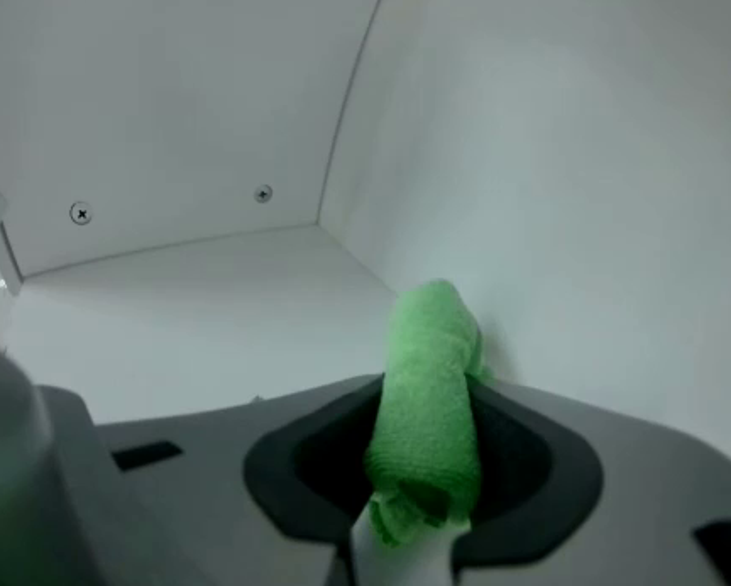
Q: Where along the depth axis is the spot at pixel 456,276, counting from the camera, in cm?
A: Somewhere near 15.5 cm.
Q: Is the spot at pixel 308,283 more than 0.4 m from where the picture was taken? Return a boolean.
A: False
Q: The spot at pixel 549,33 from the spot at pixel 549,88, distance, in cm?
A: approx 3.3 cm
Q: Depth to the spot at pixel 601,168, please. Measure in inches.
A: Roughly 3.0 in from the viewpoint.
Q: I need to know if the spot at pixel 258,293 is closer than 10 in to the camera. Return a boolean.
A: True
